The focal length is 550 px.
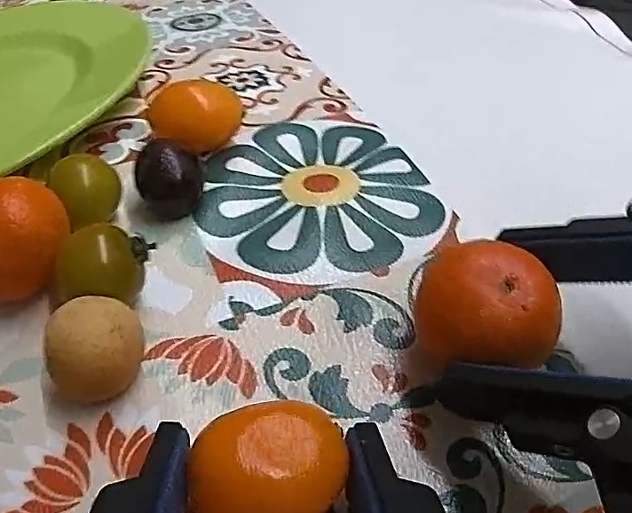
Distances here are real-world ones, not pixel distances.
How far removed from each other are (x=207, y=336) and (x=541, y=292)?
94 mm

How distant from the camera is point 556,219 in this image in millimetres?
202

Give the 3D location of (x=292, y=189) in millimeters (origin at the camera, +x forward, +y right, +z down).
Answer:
(202, -9, -25)

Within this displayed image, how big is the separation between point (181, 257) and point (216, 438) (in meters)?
0.084

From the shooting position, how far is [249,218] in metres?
0.190

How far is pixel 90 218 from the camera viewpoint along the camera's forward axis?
0.172m

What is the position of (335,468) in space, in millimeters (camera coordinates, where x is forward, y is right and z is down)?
(106, 5, 43)

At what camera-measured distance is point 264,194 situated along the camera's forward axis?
0.658 feet

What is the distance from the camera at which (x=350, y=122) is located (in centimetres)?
23.8

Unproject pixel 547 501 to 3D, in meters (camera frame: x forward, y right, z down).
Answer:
(0.124, 0.062, 0.062)

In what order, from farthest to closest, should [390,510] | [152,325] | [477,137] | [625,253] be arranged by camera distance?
[477,137] → [152,325] → [625,253] → [390,510]

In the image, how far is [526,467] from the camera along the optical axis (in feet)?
0.429

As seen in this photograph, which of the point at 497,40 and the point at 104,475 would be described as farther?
the point at 497,40

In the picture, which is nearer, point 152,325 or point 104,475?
point 104,475

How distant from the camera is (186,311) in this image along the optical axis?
16.1 centimetres

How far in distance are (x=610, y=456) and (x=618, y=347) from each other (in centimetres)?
8.5

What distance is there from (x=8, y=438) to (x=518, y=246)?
0.154 meters

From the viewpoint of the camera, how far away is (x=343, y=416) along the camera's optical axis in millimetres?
140

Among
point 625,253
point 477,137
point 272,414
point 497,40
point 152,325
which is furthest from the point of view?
point 497,40

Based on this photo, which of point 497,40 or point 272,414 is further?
point 497,40

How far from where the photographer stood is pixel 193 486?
10.3 centimetres

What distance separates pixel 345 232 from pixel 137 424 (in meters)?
0.094

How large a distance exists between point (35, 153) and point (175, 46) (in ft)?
0.457
